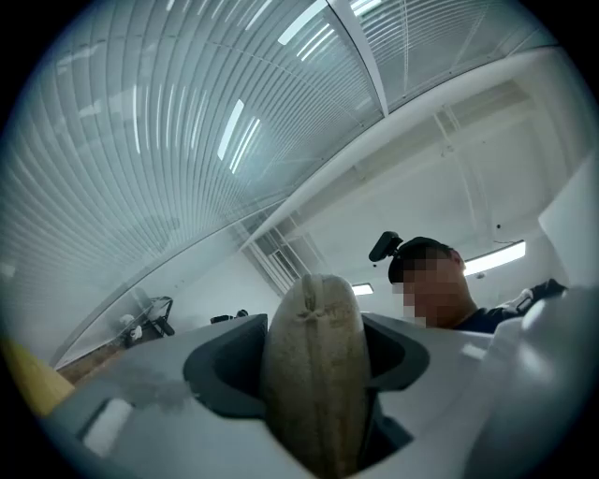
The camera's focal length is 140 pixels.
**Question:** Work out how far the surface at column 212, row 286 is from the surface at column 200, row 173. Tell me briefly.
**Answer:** About 2.92 metres apart.

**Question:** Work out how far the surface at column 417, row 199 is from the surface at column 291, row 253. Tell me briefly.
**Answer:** About 2.82 metres apart.

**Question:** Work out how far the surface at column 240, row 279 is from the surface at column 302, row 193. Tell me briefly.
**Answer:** About 2.44 metres apart.

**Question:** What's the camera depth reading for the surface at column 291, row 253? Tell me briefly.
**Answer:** Around 3.52 metres.

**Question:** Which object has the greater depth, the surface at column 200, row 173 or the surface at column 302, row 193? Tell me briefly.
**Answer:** Looks like the surface at column 302, row 193.

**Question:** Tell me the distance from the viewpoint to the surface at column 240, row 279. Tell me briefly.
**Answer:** I'd say 3.03 metres.

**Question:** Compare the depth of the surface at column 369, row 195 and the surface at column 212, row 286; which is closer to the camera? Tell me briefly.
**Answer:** The surface at column 369, row 195.

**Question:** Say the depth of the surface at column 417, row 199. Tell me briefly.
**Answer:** It's about 1.64 metres away.

